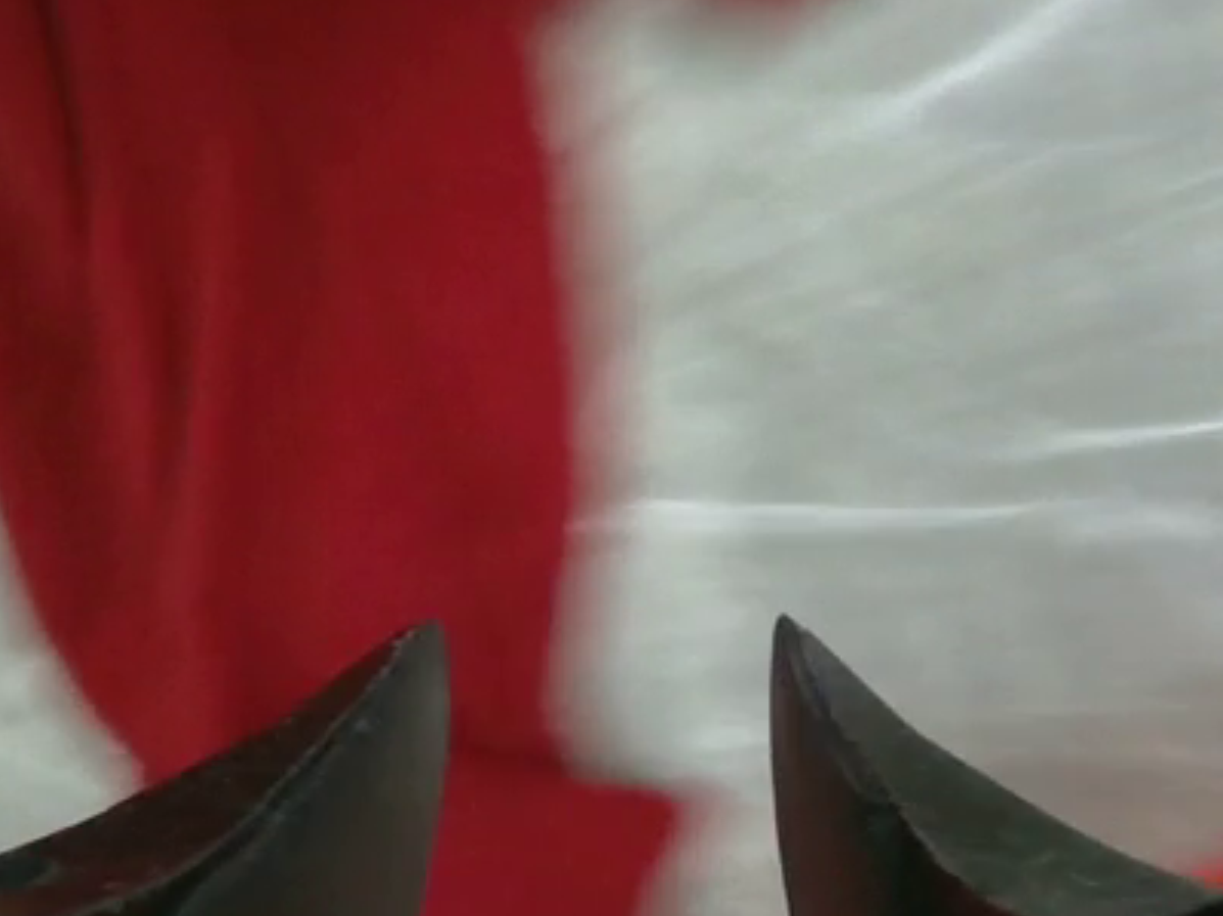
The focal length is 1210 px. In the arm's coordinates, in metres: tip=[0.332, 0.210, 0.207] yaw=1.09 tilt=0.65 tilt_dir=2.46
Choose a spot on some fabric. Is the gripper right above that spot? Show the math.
Fabric: at (114, 87)
Where the gripper would land: (530, 404)
Gap right in the picture: about -0.102 m
Gap up in the picture: about 0.083 m
Picture right, in the arm's axes = (cos(yaw), sin(yaw)) = (cos(1.09), sin(1.09)) = (0.462, 0.887)
Picture up, in the arm's axes = (-sin(yaw), cos(yaw)) = (-0.887, 0.462)
Move = gap right * picture right + gap up * picture up = -0.102 * (0.462, 0.887) + 0.083 * (-0.887, 0.462) = (-0.121, -0.052) m
Target = tip + move = (0.332, 0.210) + (-0.121, -0.052) = (0.211, 0.158) m
Distance to move = sqrt((-0.121)^2 + (-0.052)^2) = 0.132 m
Lined up (within 0.02 m)? 0.132 >= 0.02, so no
